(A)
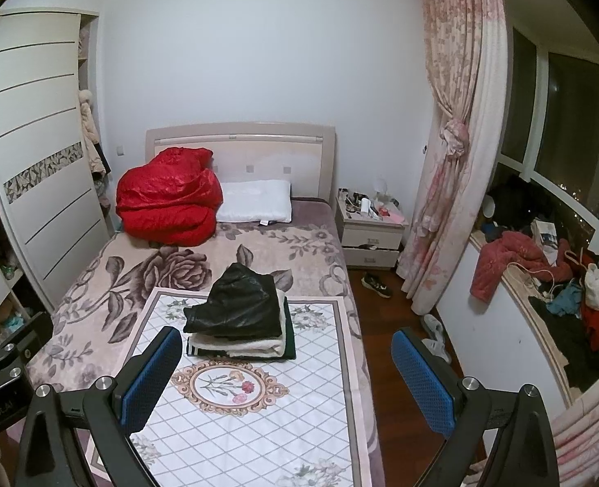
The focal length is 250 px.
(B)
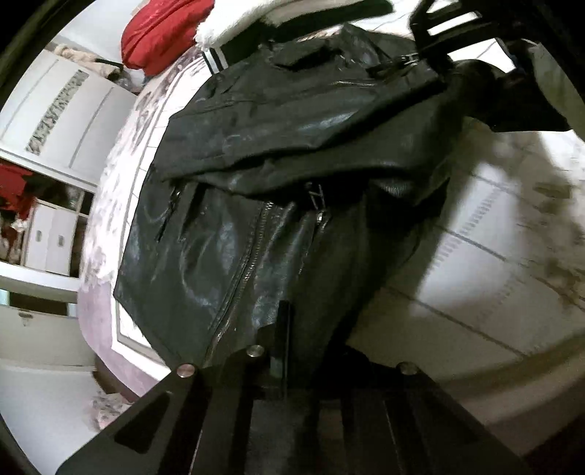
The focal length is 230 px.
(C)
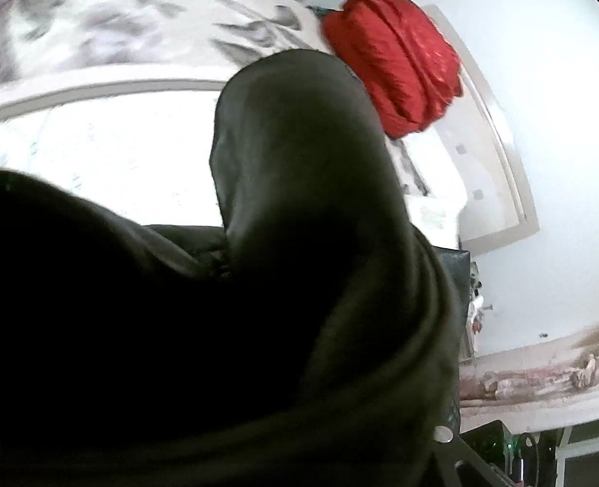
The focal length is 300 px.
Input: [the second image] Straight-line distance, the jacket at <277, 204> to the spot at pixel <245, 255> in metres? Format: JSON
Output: {"estimate_m": 0.05}
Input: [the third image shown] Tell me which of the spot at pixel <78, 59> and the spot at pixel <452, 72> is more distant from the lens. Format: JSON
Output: {"estimate": "spot at pixel <452, 72>"}
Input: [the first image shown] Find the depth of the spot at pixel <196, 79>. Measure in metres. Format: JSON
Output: {"estimate_m": 1.60}
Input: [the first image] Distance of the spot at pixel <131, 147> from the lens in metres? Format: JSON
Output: {"estimate_m": 1.85}
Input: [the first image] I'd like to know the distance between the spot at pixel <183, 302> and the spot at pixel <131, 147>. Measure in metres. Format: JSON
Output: {"estimate_m": 1.75}
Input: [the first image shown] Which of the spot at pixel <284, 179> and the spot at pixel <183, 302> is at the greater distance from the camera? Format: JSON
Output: {"estimate": "spot at pixel <284, 179>"}
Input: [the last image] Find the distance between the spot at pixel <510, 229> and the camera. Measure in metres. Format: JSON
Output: {"estimate_m": 1.50}
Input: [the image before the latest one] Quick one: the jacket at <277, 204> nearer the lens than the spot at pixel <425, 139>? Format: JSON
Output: {"estimate": false}
